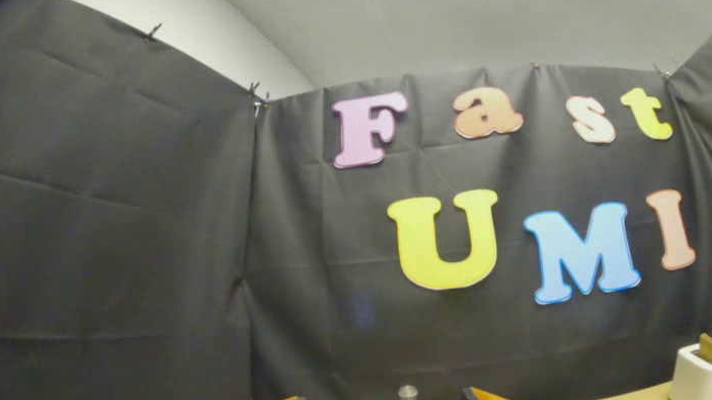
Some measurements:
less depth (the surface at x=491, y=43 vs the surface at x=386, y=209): surface at x=386, y=209
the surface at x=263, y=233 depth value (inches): 46.5
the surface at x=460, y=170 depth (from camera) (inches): 42.2
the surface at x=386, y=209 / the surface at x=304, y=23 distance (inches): 104.6
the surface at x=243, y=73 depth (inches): 95.4
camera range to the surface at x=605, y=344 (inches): 26.9
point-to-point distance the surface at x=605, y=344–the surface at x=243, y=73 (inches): 117.7
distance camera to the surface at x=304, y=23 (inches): 106.7
